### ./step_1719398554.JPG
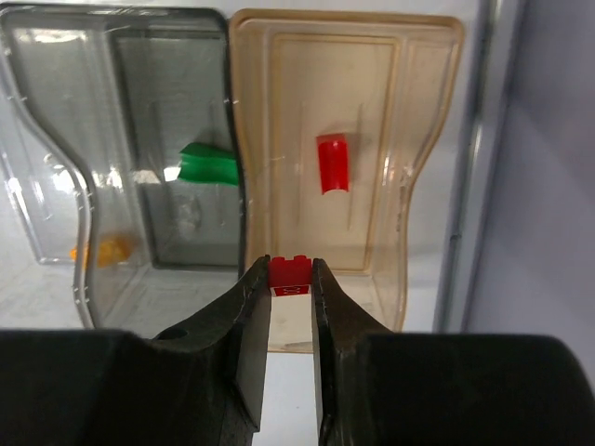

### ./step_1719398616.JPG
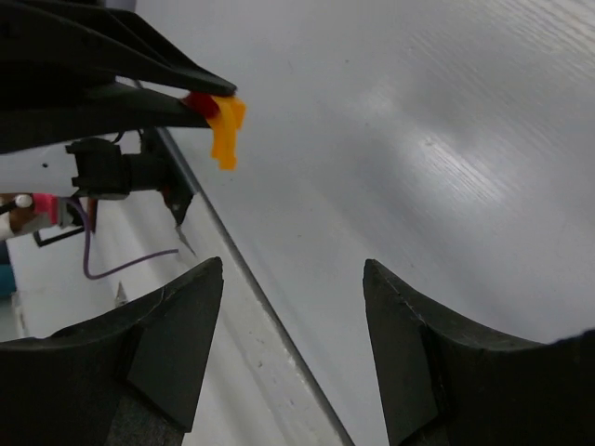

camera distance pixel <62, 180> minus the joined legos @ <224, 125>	285 mm
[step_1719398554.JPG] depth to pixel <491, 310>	252 mm
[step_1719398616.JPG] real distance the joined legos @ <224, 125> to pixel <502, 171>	177 mm
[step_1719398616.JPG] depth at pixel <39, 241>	1660 mm
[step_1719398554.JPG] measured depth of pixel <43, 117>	202 mm
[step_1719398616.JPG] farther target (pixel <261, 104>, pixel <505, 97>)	pixel <261, 104>
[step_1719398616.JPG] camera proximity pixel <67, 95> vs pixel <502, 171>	pixel <67, 95>
